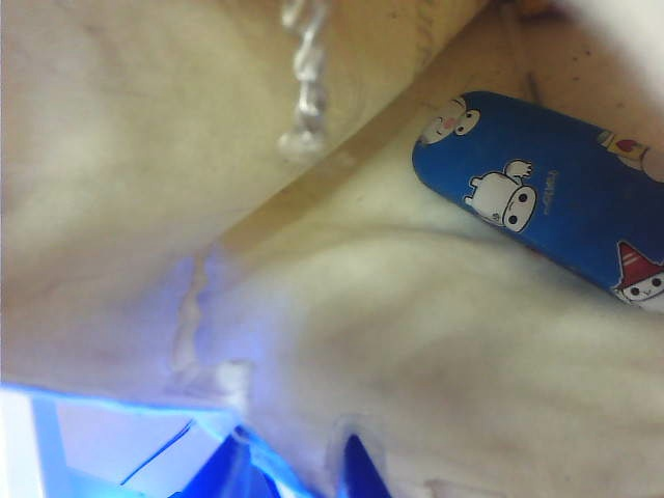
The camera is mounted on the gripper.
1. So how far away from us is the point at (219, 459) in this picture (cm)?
8.4 centimetres
